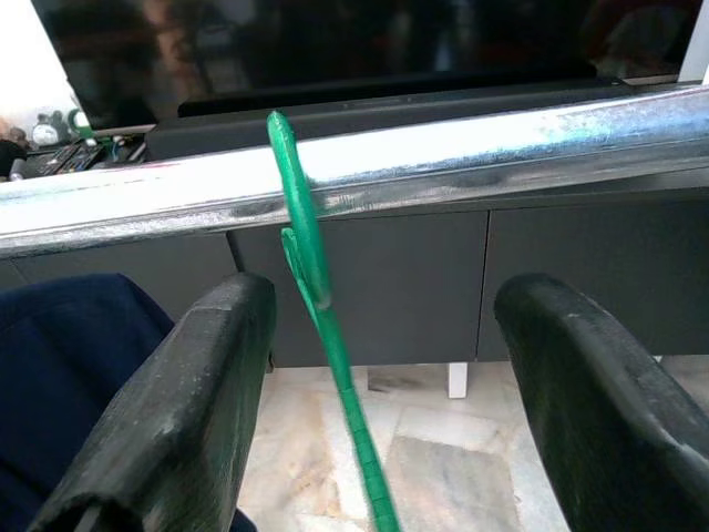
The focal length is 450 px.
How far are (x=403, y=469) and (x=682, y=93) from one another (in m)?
0.936

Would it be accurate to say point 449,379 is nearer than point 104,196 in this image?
No

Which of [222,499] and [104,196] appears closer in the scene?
[222,499]

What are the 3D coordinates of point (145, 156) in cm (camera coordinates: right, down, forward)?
(-41.5, -21.3, 85.9)

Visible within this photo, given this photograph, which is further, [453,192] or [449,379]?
[449,379]

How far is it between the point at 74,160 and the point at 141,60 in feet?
0.824

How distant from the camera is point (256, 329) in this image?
83 millimetres

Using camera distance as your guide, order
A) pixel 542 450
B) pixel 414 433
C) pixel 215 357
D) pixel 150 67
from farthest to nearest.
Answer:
pixel 414 433, pixel 150 67, pixel 542 450, pixel 215 357

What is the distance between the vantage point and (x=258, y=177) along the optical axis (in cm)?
10.4

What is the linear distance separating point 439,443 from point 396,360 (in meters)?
0.261

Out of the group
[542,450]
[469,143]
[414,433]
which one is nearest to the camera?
[542,450]

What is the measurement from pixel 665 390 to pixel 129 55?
959 millimetres

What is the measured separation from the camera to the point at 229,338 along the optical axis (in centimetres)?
6.8

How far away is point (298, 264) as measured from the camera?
0.107 metres

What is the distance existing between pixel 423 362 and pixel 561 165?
758 millimetres

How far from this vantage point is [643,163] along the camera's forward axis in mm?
108

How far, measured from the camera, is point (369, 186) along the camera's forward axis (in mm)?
107

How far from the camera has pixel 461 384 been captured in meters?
1.000

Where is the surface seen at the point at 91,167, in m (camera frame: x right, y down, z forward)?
(-0.513, -0.189, 0.846)

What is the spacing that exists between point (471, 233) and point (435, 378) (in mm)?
544

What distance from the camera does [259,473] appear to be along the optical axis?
3.085 ft

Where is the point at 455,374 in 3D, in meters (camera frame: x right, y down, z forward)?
(0.209, 0.234, 0.976)

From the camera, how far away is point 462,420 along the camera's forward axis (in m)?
0.999
